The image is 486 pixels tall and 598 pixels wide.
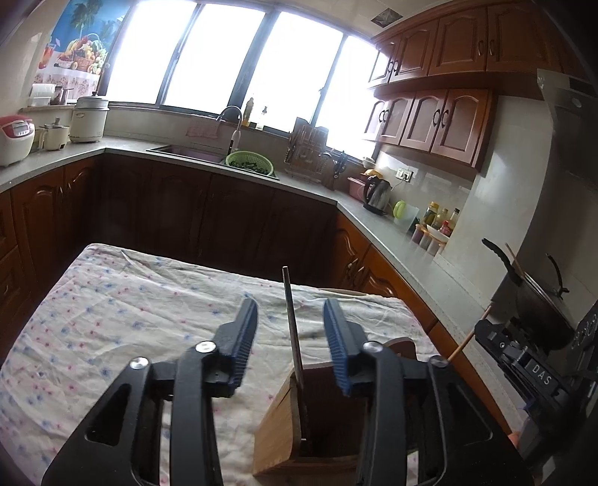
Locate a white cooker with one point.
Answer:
[89,119]

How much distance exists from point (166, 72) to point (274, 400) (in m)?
2.186

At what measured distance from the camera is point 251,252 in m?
1.358

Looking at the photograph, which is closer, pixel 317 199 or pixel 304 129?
pixel 317 199

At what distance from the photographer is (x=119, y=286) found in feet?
0.994

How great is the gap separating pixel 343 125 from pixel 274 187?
1081 millimetres

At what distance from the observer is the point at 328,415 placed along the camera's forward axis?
153 millimetres

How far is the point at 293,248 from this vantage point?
1.375m

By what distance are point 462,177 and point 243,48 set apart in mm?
1861

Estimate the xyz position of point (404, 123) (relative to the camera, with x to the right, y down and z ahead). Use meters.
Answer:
(0.723, -0.758, 1.154)

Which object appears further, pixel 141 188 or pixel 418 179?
pixel 418 179

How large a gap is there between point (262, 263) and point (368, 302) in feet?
3.132

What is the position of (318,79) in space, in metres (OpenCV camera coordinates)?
(0.257, -1.398, 1.569)

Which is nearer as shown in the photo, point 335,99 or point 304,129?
point 304,129

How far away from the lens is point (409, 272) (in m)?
0.653

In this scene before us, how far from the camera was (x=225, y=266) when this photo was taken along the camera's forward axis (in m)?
1.381

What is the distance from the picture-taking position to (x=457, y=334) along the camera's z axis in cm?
42.1

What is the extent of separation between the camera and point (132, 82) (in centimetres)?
127.7
